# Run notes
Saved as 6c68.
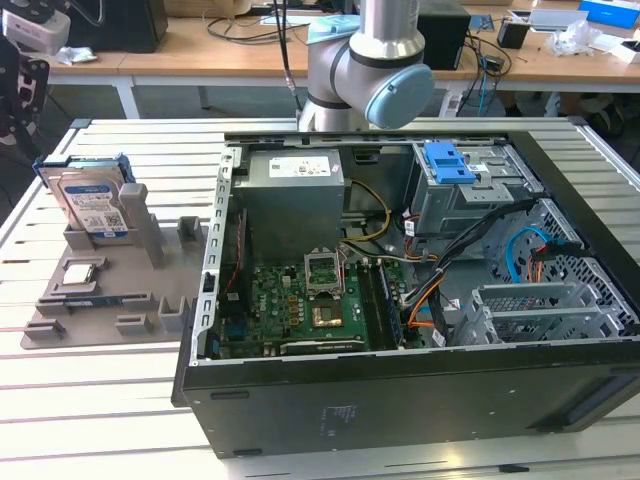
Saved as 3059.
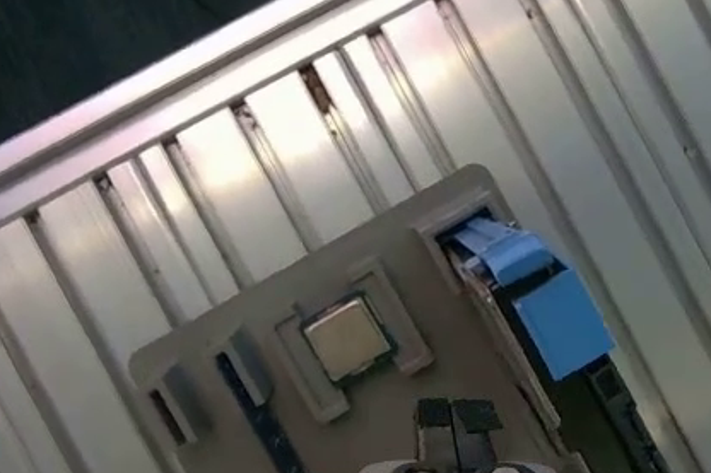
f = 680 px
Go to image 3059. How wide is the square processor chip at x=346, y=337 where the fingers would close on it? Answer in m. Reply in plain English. 0.034 m, roughly.
